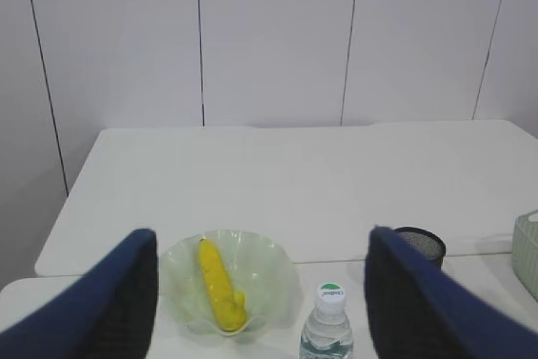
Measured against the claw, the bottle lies right.
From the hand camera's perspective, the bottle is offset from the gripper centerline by 12.4 inches down.
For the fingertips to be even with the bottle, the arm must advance 11.8 inches.
